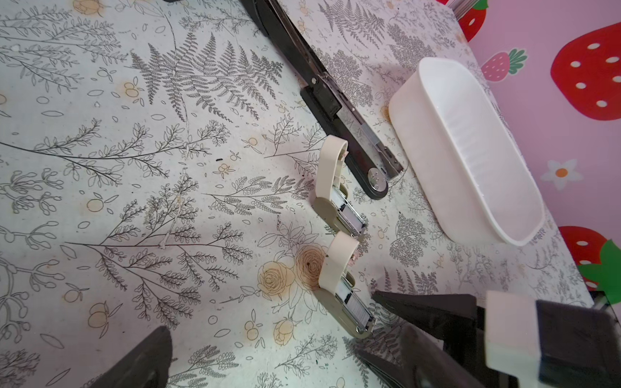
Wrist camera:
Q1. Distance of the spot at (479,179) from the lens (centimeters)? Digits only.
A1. 41.7

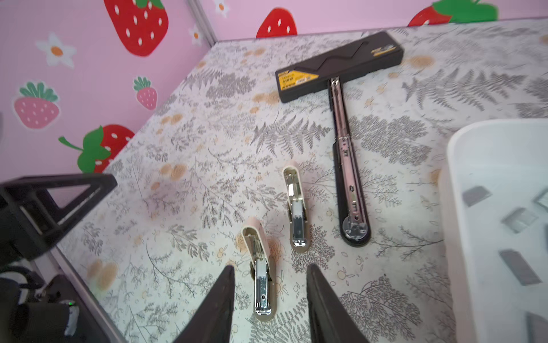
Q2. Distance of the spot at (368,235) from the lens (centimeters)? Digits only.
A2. 23.5

